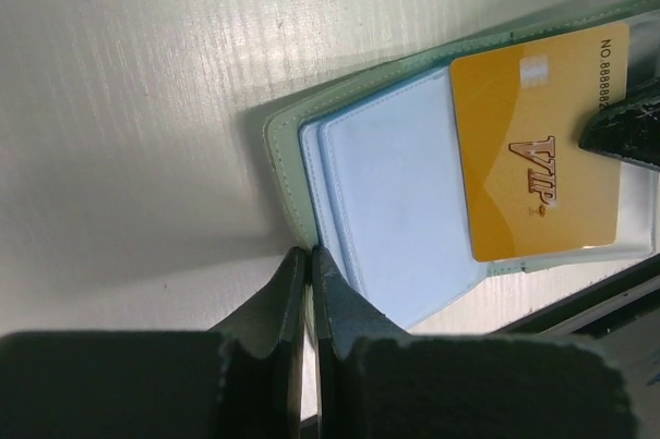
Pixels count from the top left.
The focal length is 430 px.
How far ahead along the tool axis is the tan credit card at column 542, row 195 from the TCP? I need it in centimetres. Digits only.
2.4
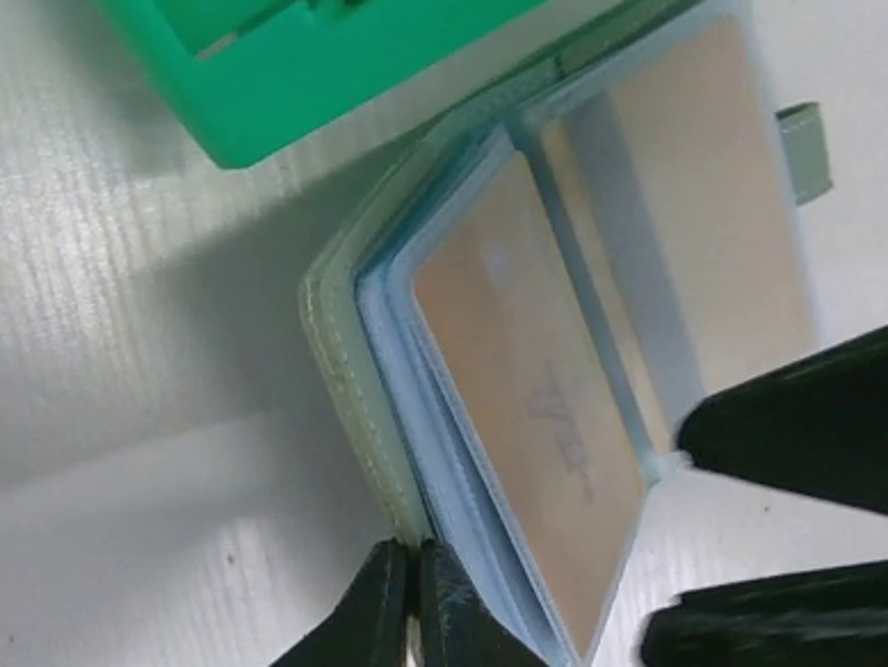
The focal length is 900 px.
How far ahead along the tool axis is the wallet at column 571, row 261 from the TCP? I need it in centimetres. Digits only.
6.3
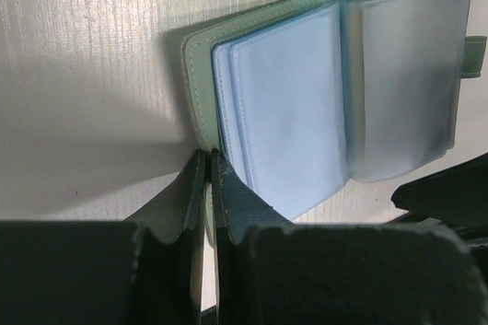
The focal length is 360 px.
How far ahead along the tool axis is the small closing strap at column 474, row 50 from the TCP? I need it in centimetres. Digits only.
6.4
